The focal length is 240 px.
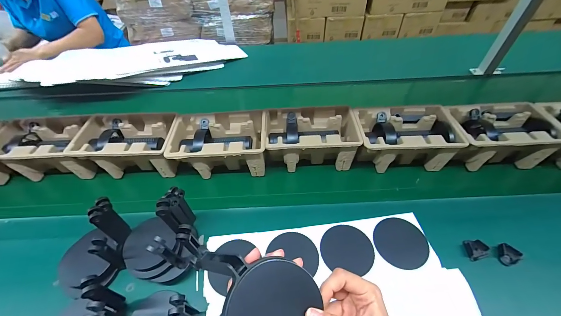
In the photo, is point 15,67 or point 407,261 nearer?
point 407,261

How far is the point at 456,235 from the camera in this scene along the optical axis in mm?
638

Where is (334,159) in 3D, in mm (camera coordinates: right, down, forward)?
(134, 4, 601)

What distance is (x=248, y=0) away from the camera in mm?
1655

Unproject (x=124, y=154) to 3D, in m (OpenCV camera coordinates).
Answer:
(-0.337, -0.008, 0.526)

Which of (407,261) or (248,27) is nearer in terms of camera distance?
(407,261)

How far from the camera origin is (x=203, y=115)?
2.055 feet

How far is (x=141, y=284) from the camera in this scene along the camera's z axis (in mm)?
459

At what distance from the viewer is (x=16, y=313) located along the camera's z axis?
424 mm

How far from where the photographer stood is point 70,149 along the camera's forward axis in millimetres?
553

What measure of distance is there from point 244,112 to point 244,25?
4.611 ft

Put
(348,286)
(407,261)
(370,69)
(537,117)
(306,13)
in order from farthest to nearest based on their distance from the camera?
(306,13) > (370,69) > (537,117) > (407,261) > (348,286)

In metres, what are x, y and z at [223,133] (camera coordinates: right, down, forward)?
(-0.142, -0.062, 0.608)

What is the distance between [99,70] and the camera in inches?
33.96

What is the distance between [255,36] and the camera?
1802 mm

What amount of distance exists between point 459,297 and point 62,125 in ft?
3.13

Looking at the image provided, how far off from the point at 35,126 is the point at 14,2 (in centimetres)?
89.1

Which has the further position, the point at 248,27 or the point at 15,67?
the point at 248,27

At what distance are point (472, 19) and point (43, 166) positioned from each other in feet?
9.14

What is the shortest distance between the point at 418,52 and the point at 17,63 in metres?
1.71

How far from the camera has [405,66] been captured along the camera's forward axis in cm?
125.0

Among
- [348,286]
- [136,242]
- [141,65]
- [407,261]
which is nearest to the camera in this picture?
[348,286]

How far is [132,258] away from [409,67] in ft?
4.49
